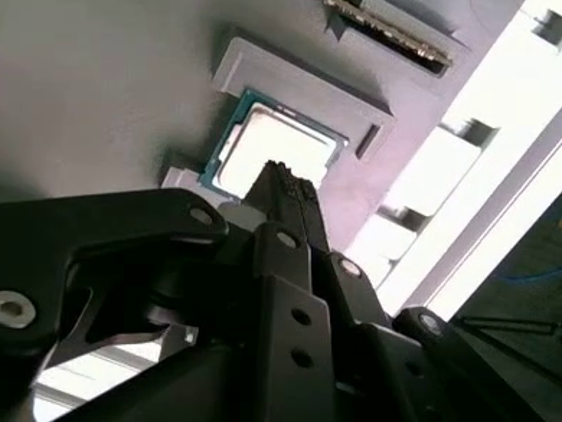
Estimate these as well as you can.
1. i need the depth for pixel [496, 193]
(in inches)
I'd say 8.6 in.
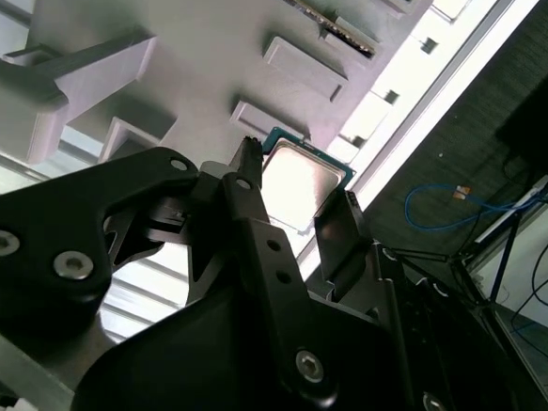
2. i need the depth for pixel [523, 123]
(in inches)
I'd say 43.4 in.
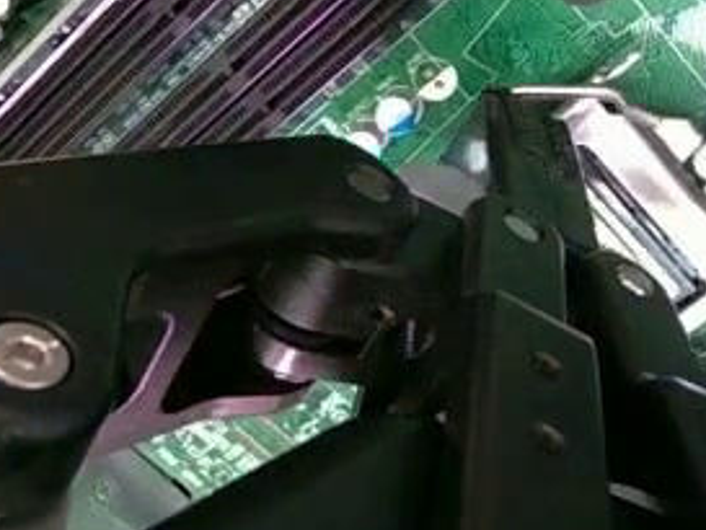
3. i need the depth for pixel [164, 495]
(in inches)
I'd say 8.6 in.
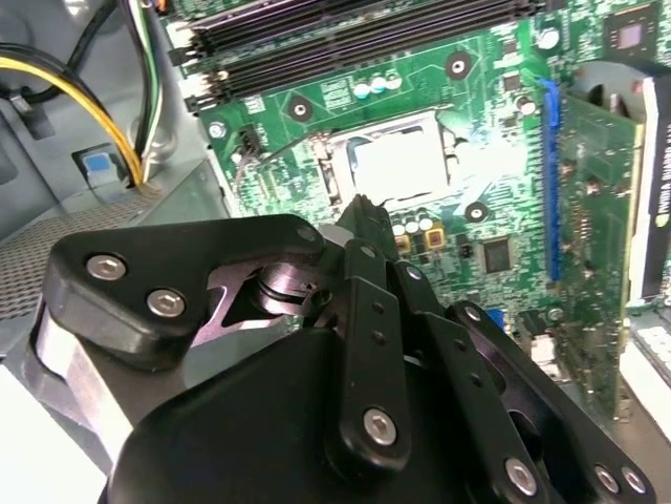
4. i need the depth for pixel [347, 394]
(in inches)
I'd say 2.6 in.
